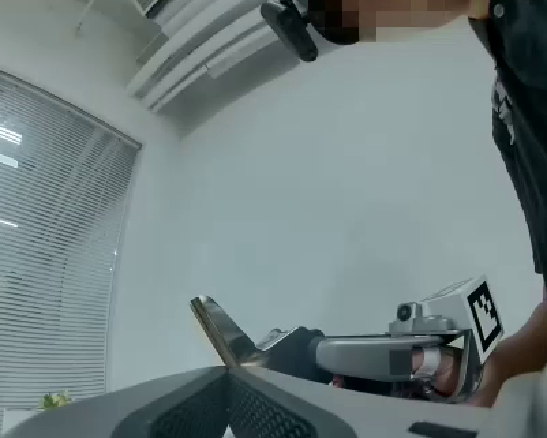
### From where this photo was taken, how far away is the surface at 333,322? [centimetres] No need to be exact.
64 cm

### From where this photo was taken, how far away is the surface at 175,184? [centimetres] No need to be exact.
133 cm

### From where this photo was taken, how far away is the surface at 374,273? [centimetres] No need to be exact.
65 cm

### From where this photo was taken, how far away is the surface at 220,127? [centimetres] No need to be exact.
134 cm

